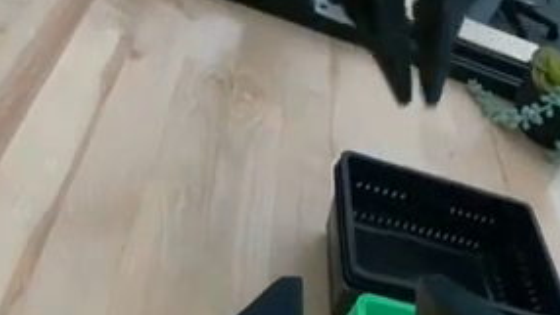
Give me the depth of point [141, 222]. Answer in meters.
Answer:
Point [141, 222] sits about 0.415 m away.
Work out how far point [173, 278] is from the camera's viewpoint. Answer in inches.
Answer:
15.4 in from the camera.
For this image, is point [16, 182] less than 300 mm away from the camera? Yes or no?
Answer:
no
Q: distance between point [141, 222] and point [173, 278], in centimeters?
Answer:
That's roughly 4.8 cm.
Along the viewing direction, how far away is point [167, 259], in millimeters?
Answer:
Roughly 399 mm from the viewpoint.
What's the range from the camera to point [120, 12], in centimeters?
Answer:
It's 59.1 cm away.
